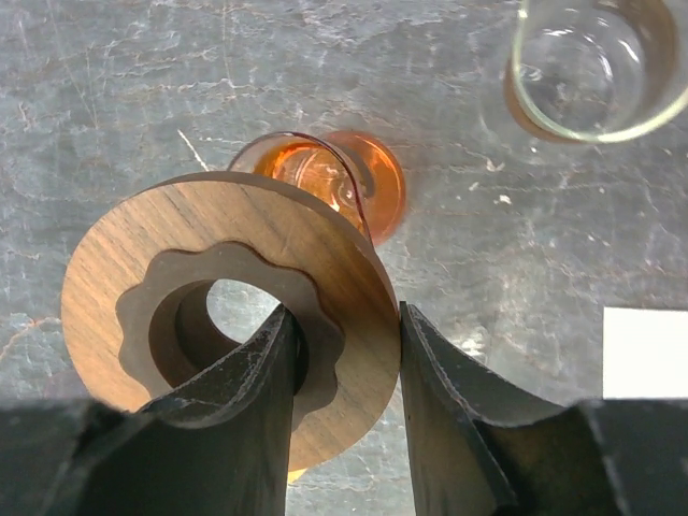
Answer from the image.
Question: i need the depth for pixel (x=510, y=305)
Options: 33.6cm | 58.2cm
Answer: 33.6cm

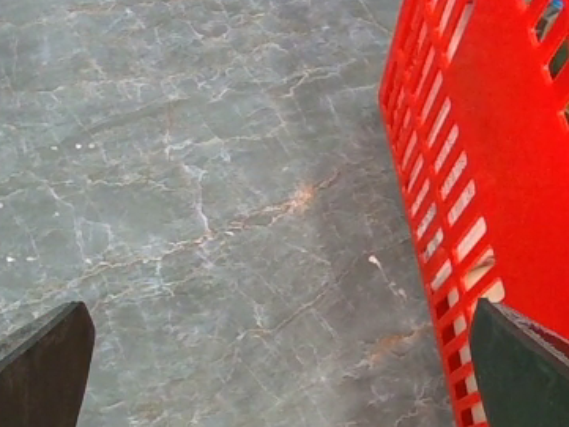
Question: i need the depth for pixel (x=65, y=312)
Options: 28.6cm | 13.5cm
Answer: 13.5cm

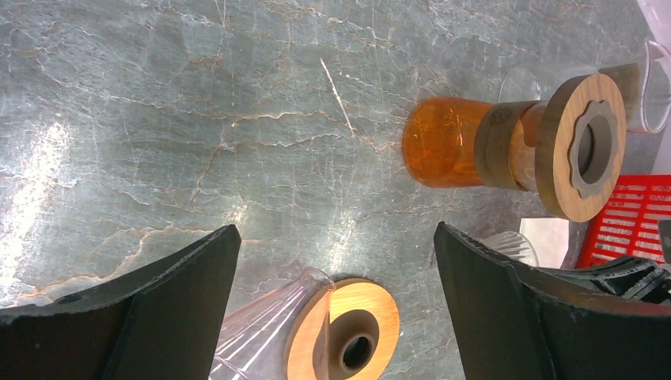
Question: i need the depth for pixel (x=157, y=45)
Options: 40.2cm | 21.0cm | 77.1cm
Answer: 21.0cm

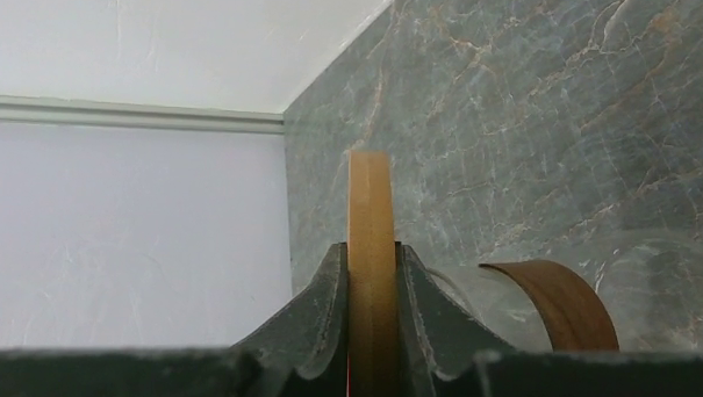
Question: i need the depth for pixel (x=44, y=91)
Options: 36.7cm | 69.3cm
Answer: 69.3cm

